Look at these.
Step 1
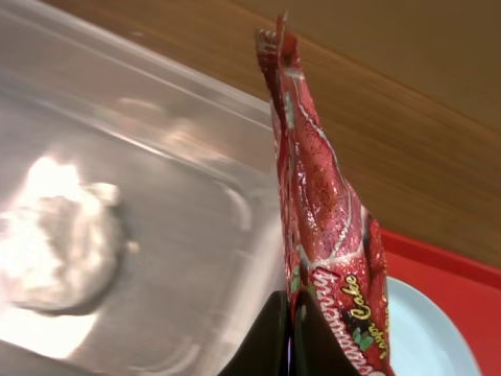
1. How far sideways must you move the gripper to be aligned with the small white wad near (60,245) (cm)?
16.4 centimeters to the left
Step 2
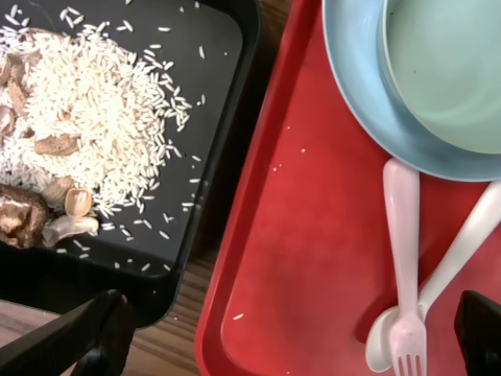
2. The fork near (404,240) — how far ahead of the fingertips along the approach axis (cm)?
approximately 10.5 centimeters
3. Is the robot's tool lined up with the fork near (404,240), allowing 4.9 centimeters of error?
no
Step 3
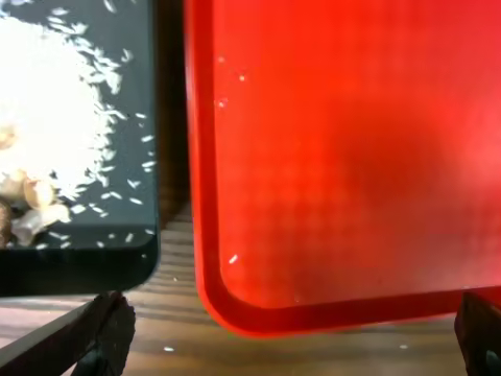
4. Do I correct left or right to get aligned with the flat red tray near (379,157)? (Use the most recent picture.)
right
